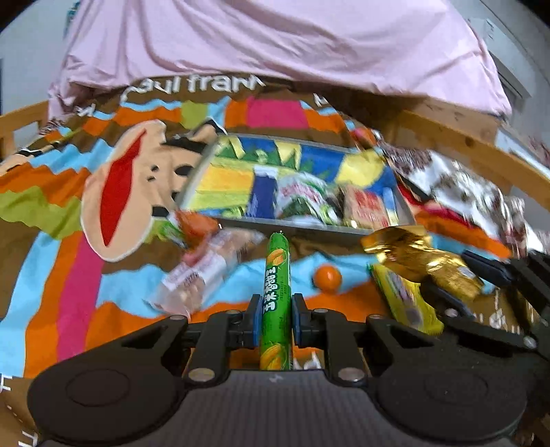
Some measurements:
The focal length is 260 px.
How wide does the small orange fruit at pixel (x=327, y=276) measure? Roughly 3.2 cm.
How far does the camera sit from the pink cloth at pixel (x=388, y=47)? Roughly 52.6 cm.
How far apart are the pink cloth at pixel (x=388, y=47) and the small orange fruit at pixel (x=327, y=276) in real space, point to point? Roughly 69.8 cm.
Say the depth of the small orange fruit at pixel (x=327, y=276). Roughly 27.7 cm.
